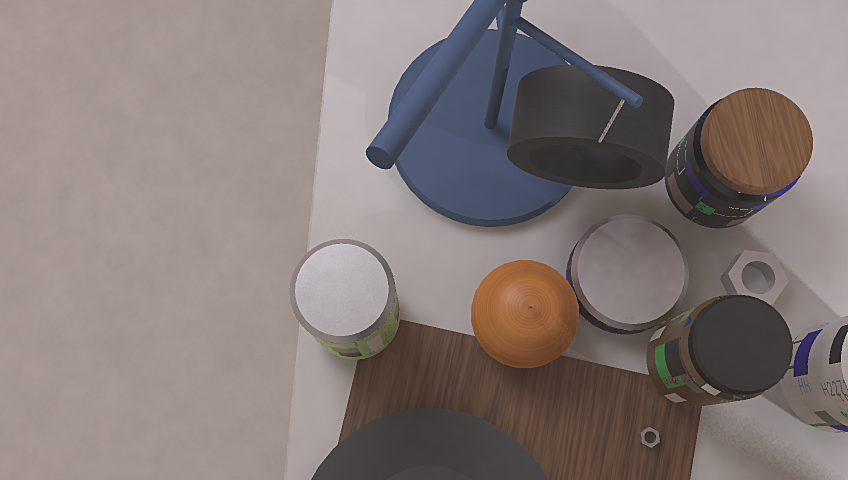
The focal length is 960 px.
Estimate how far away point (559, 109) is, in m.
0.593
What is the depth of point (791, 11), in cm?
76.9
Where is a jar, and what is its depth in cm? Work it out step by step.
Pixel: (720, 352)
Edges: (696, 306), (742, 399)
Size in pixels = √((742 - 696)² + (399 - 306)²) = 104 px
Physical size ≈ 6.4 cm
Depth = focal length · physical size / size in pixels = 960 · 6.4 / 104 = 59.1 cm
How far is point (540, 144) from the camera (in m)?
0.608
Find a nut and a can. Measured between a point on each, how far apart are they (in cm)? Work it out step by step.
Nut: at (762, 264), depth ≈ 71.1 cm
Can: at (628, 274), depth ≈ 68.8 cm
Difference across the image ≈ 10.4 cm
Depth difference = 71.1 - 68.8 = 2.3 cm
Distance = √(difference across the image² + depth difference²) = √(10.4² + 2.3²) = 10.7 cm
